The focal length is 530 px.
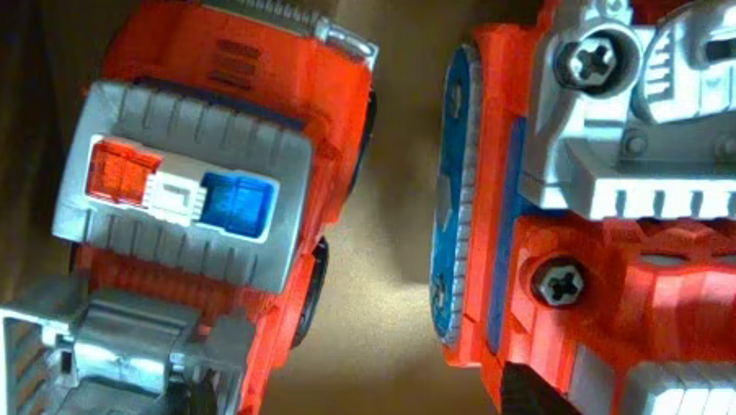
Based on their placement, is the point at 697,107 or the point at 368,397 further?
the point at 368,397

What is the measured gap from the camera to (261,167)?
0.283 feet

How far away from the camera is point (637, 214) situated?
98 mm

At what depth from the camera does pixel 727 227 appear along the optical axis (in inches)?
4.08

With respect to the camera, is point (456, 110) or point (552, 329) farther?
point (456, 110)

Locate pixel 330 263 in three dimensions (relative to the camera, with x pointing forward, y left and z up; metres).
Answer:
(0.168, 0.012, -0.018)

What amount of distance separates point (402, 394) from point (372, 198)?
0.236ft

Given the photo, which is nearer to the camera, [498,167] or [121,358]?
[121,358]

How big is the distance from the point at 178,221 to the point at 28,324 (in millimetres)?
30

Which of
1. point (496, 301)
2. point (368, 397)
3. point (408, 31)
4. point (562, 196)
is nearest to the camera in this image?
point (562, 196)

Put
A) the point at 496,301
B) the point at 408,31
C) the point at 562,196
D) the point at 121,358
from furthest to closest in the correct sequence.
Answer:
the point at 408,31
the point at 496,301
the point at 562,196
the point at 121,358

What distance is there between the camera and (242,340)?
8.8 centimetres

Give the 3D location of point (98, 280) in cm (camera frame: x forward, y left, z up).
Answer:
(9.0, 4.7, -1.3)

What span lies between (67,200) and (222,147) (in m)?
0.026

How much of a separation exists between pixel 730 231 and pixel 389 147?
0.281ft

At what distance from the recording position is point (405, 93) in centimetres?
15.2

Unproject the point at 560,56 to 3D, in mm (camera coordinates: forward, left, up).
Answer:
(100, -36, 28)

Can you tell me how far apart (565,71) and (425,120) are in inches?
2.33

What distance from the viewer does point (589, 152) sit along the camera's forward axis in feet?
0.327

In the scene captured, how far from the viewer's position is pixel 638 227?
0.103 m

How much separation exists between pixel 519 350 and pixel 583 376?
1.7 cm

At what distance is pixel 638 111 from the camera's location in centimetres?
10.1

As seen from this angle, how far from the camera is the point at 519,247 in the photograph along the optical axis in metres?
0.114
